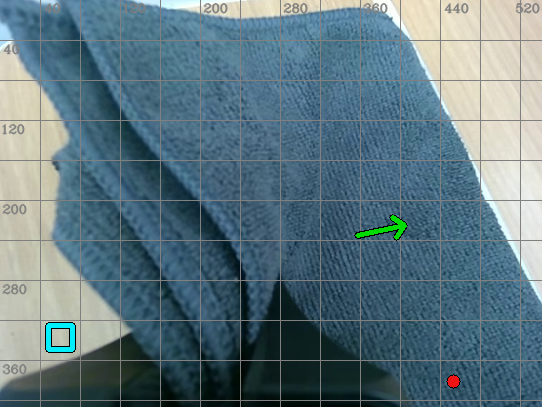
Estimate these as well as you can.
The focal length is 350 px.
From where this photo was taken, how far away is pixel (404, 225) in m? Roughly 0.159 metres
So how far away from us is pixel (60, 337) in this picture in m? Roughly 0.135 metres
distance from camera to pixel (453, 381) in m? Roughly 0.141 metres
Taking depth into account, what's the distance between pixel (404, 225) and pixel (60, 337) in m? Roughly 0.150 metres
